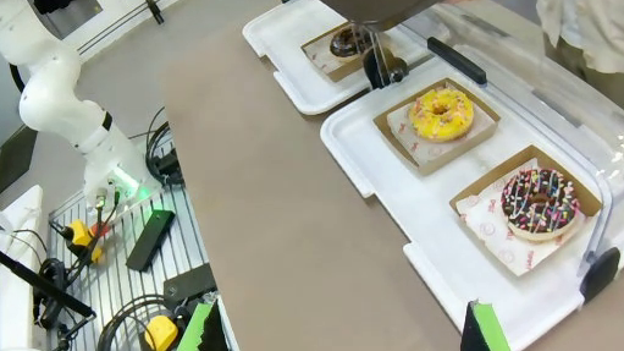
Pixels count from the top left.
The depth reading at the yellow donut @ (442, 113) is 62.4 centimeters.
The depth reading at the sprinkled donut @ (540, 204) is 46.8 centimeters.
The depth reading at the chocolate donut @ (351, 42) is 81.6 centimeters.
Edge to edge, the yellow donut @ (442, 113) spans 9.7 centimeters.
